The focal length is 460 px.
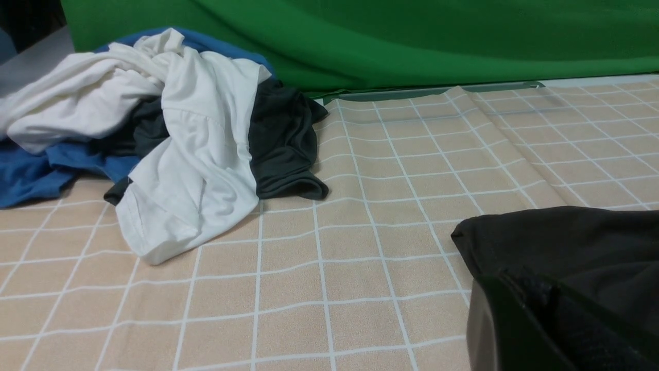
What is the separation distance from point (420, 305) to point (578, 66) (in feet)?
1.597

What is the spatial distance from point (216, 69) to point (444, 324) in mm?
339

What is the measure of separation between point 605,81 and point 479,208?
1.186 feet

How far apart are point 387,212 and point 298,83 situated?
0.292 m

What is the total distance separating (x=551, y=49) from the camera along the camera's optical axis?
621 millimetres

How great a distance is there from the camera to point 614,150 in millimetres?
472

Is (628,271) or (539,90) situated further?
(539,90)

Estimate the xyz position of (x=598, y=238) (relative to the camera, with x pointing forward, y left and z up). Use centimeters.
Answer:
(34.7, -19.8, -3.5)

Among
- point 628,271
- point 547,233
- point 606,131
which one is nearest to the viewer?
point 628,271

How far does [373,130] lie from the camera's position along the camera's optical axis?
1.744 feet

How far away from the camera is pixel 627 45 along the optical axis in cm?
62.2

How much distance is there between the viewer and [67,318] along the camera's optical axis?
318mm

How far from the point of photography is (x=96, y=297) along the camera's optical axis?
334 millimetres

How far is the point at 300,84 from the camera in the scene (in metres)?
0.625

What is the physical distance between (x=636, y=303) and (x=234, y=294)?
0.257 metres

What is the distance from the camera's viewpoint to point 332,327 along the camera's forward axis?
30.1 cm

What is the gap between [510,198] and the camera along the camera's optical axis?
16.13 inches

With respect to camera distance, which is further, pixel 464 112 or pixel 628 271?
pixel 464 112

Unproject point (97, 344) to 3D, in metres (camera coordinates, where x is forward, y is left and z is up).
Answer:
(0.299, 0.149, -0.098)

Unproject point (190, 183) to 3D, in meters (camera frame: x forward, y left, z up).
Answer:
(0.414, 0.125, 0.007)

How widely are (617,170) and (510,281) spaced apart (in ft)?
1.333

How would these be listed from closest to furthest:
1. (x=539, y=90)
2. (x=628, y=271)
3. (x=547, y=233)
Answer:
(x=628, y=271) → (x=547, y=233) → (x=539, y=90)

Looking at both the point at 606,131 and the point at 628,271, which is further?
the point at 606,131
